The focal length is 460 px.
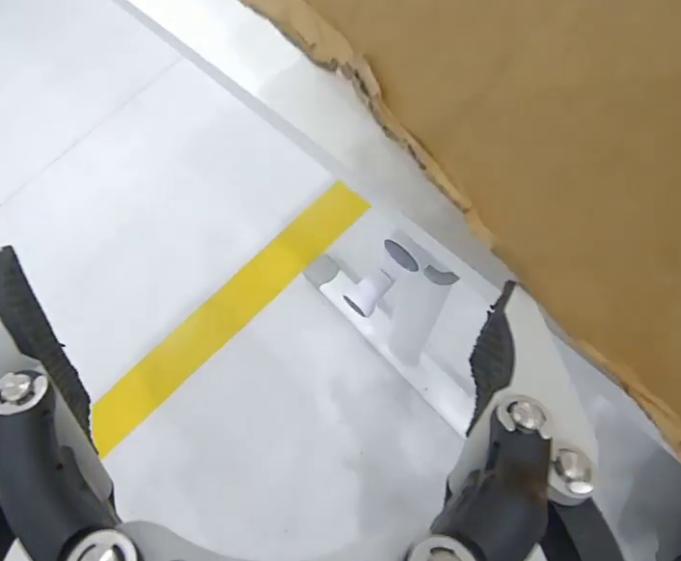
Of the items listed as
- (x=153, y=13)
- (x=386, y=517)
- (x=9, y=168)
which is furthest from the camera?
(x=9, y=168)

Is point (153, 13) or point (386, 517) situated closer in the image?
point (153, 13)

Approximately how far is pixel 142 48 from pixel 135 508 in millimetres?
1179

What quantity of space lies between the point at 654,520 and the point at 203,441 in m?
0.78

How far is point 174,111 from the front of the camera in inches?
44.53

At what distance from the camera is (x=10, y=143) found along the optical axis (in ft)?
3.68

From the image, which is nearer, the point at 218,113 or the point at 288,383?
the point at 288,383

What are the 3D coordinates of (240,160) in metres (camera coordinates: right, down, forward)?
(-0.232, -0.282, 1.061)

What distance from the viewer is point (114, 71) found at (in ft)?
3.92

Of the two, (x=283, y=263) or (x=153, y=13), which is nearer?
(x=153, y=13)

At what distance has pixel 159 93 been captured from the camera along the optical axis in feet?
3.80

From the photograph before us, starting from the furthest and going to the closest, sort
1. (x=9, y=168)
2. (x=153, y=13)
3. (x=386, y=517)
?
1. (x=9, y=168)
2. (x=386, y=517)
3. (x=153, y=13)

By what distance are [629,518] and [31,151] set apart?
4.996 feet

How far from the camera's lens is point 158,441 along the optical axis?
33.39 inches

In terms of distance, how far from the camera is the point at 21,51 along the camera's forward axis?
4.126 feet

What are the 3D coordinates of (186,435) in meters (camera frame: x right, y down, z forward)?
(-0.290, 0.295, 0.851)

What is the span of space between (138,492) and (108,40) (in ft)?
4.03

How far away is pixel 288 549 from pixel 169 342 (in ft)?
1.44

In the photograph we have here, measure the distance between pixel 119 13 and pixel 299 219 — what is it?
3.111ft

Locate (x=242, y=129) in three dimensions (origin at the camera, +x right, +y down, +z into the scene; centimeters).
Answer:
(-23.6, -36.8, 109.7)

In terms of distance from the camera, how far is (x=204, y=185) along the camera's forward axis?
3.410 ft

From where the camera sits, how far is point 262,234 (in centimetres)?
98.5

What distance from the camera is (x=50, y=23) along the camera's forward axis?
4.257ft
